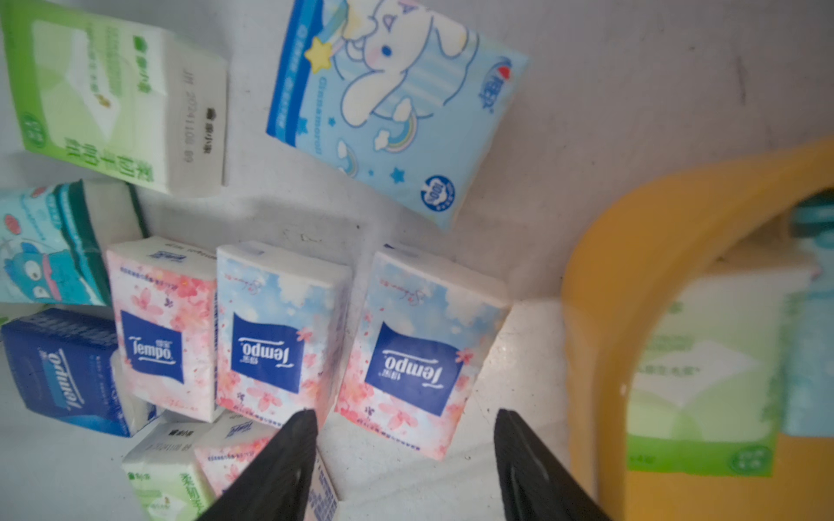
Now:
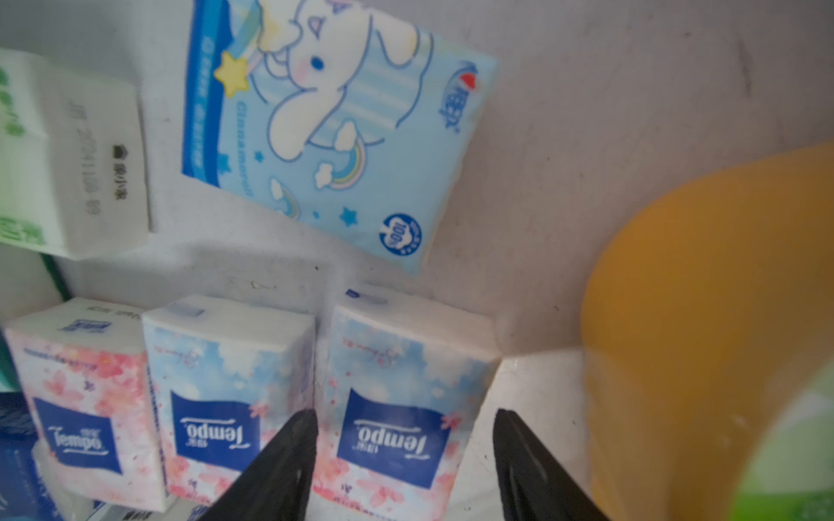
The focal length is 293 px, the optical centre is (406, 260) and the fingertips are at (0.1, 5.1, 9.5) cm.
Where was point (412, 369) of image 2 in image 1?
[436, 309]
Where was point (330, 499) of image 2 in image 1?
[353, 421]
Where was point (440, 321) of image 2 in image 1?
[461, 275]
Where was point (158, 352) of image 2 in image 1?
[228, 279]
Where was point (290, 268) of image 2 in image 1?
[335, 225]
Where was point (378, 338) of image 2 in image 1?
[410, 280]
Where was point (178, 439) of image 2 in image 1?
[234, 355]
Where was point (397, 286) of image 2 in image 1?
[425, 248]
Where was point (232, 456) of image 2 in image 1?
[277, 373]
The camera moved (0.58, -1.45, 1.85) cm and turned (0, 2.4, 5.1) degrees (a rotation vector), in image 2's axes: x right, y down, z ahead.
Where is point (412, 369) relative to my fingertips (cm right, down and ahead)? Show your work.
In image 1: (436, 309)
Lens distortion: small
Corrected for the turn = (436, 309) rotated by (0, -2.4, -5.1) degrees = (428, 307)
Disparity in y = 307 - 369 = -62 px
Pixels from centre = 307 - 260 = 47 px
Depth = (focal length * move down - pixels from centre * move ahead) / disparity = (293 * (-1.45) - 47 * 1.85) / (-62) = (-424.85 - 86.95) / (-62) = -511.8 / (-62) = 8.3 cm
Right of the camera ~ 0.2 cm
Down from the camera ~ 2.9 cm
Offset = (right, down, depth) - fingertips = (0.2, 2.9, 8.3) - (0.1, 5.1, 9.5) = (0.1, -2.2, -1.2) cm
Is that point where the fingertips would close? no
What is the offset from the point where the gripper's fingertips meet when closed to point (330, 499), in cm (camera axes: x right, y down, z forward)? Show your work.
In image 1: (353, 421)
Lens distortion: small
Corrected for the turn = (353, 421) rotated by (0, -2.4, -5.1) degrees = (355, 427)
Disparity in y = 427 - 499 = -72 px
Pixels from centre = 427 - 260 = 167 px
Depth = (focal length * move down - pixels from centre * move ahead) / disparity = (293 * (-1.45) - 167 * 1.85) / (-72) = (-424.85 - 308.95) / (-72) = -733.8 / (-72) = 10.2 cm
Right of the camera ~ -2.7 cm
Down from the camera ~ 7.8 cm
Offset = (right, down, depth) - fingertips = (-2.7, 7.8, 10.2) - (0.1, 5.1, 9.5) = (-2.8, 2.7, 0.7) cm
Is that point where the fingertips would close? no
